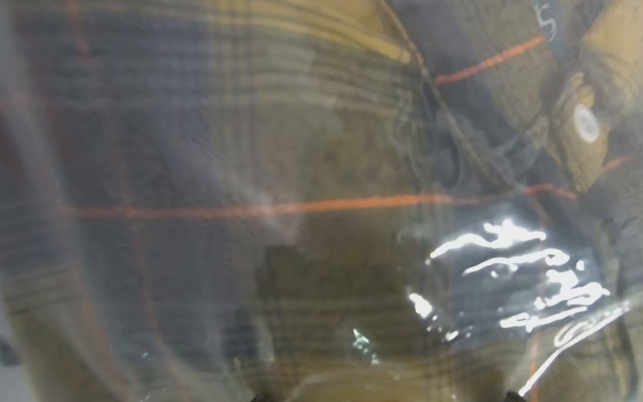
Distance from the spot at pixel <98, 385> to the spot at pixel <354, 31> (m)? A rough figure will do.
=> 0.13
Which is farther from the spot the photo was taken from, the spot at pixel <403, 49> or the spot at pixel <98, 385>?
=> spot at pixel <98, 385>
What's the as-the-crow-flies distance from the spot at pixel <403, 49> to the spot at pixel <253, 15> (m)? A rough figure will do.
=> 0.04
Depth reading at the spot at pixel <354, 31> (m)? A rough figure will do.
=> 0.08
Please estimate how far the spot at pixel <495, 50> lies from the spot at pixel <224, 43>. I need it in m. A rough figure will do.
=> 0.07
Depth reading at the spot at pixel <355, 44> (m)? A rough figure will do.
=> 0.08
